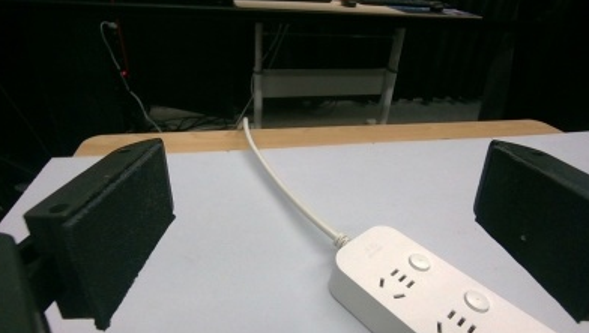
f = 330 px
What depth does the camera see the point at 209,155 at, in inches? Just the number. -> 16.3
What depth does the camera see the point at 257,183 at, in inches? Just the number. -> 14.4
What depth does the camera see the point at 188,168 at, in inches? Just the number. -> 15.2
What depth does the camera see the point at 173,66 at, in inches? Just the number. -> 72.1
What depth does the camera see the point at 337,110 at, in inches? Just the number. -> 90.5
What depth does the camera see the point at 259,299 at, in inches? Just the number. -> 9.4
